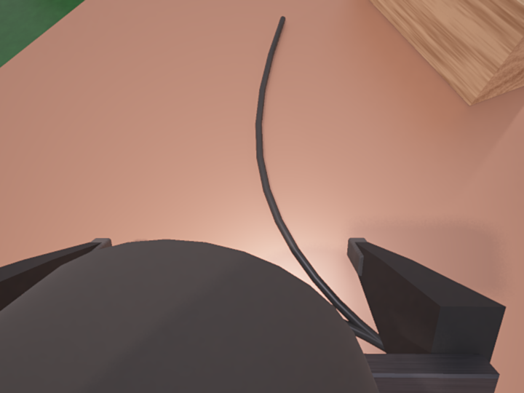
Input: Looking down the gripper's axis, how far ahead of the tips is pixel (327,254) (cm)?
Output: 0.6 centimetres
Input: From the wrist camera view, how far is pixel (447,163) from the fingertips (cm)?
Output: 11.9 centimetres
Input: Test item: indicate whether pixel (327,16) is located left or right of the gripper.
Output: Right
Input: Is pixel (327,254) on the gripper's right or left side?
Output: Right
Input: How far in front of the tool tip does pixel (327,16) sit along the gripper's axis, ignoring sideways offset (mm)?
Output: 124 millimetres
